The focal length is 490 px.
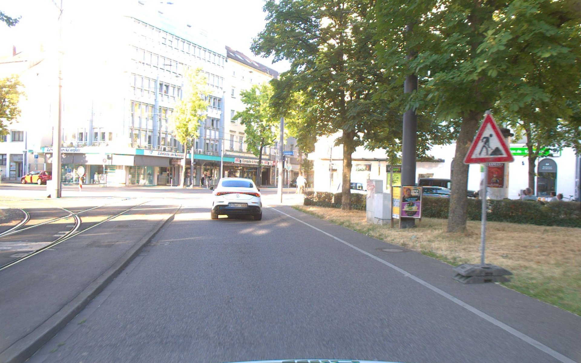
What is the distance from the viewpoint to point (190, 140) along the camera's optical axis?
216 feet

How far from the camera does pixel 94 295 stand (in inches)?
242

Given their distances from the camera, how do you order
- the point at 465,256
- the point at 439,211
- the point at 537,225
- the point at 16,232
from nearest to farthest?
the point at 465,256, the point at 16,232, the point at 537,225, the point at 439,211

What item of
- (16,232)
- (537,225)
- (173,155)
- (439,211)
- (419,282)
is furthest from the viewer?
(173,155)

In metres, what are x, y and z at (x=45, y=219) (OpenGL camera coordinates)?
(-7.73, -1.21, -15.10)

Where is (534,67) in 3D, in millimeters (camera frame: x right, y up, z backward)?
(5526, 2458, -11302)

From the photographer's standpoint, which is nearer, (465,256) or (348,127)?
(465,256)

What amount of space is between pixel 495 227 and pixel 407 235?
3.11 meters

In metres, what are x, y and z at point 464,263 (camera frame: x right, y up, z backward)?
(2.64, -1.26, -7.63)

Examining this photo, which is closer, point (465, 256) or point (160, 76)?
point (465, 256)

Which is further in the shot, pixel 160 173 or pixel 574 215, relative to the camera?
pixel 160 173

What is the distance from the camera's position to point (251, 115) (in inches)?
2824

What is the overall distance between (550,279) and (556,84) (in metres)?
7.06

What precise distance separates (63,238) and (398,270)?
772cm

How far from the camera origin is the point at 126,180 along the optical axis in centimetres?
5469

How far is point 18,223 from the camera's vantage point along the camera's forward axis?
45.2 feet

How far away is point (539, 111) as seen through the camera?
14.0 metres

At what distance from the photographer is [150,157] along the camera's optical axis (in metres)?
55.2

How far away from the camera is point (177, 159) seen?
60.7 m

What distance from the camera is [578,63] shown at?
39.1ft

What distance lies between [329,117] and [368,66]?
10.5 feet

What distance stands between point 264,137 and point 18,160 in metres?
33.4

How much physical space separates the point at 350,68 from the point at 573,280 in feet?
41.0
